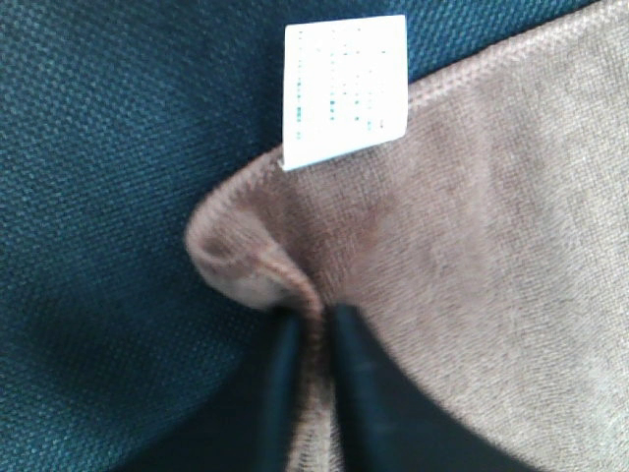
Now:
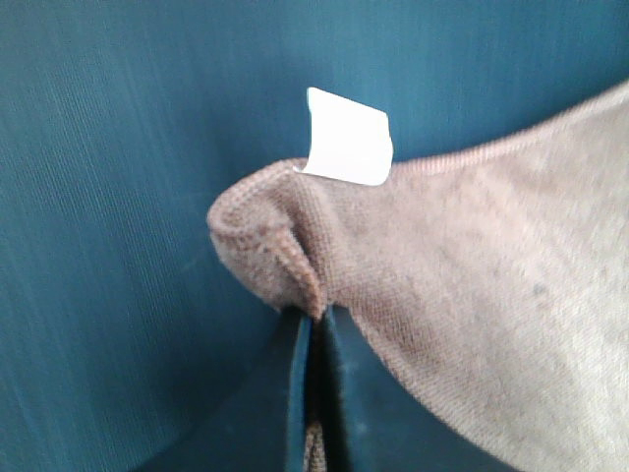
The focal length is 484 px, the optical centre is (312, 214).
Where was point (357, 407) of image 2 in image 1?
on the gripper
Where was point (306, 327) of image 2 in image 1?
on the gripper
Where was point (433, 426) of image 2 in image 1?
on the gripper
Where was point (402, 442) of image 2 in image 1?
on the gripper
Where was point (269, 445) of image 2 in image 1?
on the gripper
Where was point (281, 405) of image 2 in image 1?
on the gripper
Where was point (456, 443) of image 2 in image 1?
on the gripper
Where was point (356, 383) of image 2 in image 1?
on the gripper
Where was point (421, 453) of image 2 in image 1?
on the gripper
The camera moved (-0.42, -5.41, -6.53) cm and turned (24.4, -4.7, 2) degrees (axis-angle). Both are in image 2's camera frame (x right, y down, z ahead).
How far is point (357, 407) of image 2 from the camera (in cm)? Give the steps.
In image 1: it moves with the camera, so can't triangulate
Depth by eye ≈ 7.5 cm
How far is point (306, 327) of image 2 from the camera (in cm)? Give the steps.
In image 1: it moves with the camera, so can't triangulate
Depth by eye ≈ 10.4 cm
